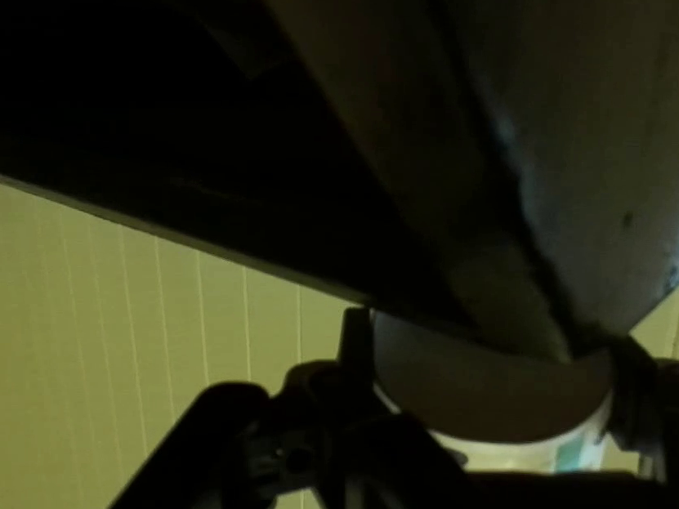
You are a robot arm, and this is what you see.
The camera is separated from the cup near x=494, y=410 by 0.12 metres.
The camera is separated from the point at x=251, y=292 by 0.64 metres.
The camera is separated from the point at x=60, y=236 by 0.90 metres.
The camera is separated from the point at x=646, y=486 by 0.09 metres.
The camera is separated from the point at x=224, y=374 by 0.71 metres.
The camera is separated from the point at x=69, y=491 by 1.13 metres.
